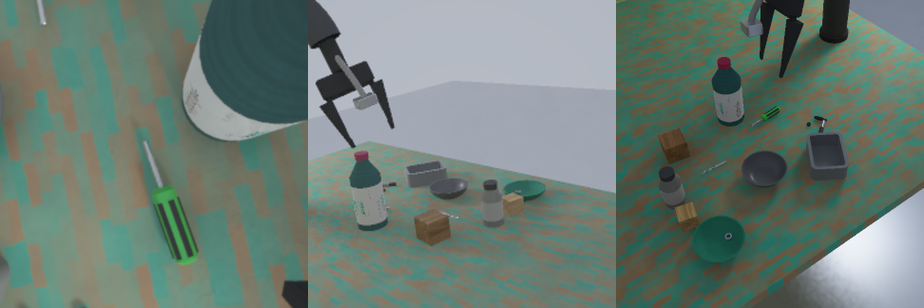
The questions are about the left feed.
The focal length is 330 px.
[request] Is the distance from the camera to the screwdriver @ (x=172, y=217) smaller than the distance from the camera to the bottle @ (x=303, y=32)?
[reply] no
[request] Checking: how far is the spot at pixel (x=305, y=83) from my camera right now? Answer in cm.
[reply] Around 12.3 cm.
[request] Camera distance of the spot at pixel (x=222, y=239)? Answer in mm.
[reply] 254 mm, roughly.
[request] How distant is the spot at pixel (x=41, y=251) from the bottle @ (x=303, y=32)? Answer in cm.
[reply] Looks like 22.7 cm.
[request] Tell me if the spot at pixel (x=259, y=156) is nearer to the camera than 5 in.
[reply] no
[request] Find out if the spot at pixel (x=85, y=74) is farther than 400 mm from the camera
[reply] no
